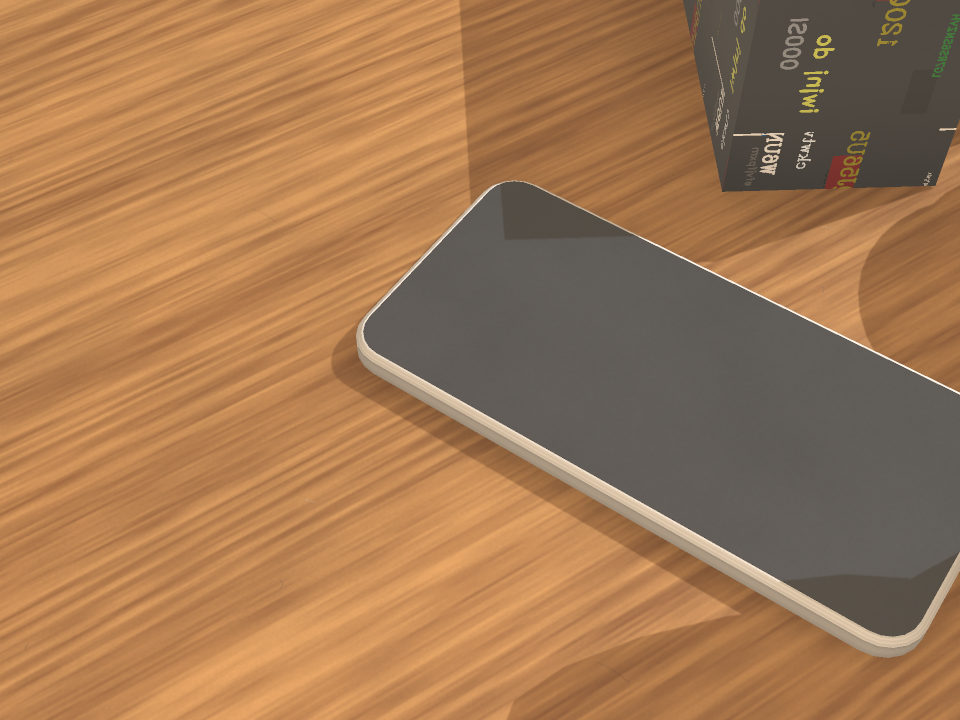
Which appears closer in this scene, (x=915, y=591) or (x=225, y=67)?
(x=915, y=591)

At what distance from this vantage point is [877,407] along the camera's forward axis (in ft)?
1.18

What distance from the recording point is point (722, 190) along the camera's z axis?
41.5 centimetres

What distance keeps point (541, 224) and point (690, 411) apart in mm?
73

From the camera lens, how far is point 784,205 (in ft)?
1.36

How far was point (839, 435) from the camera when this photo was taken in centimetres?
35.5

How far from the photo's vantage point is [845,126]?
397mm

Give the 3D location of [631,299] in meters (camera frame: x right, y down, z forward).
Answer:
(0.040, -0.016, 0.381)

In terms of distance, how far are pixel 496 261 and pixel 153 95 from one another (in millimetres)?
129

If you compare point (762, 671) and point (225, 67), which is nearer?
point (762, 671)

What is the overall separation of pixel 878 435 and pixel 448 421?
10.7 cm

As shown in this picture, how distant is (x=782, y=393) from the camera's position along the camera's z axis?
36.2cm

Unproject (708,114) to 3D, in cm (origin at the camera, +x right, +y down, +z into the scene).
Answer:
(6.9, -7.4, 43.2)

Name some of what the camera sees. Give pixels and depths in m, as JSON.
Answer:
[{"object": "phone", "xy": [687, 409], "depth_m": 0.359}]

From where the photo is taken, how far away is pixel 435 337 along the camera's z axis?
0.37m

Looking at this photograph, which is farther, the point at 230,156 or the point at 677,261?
the point at 230,156

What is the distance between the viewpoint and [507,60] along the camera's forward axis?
1.481 ft

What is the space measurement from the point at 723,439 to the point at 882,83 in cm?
11.0
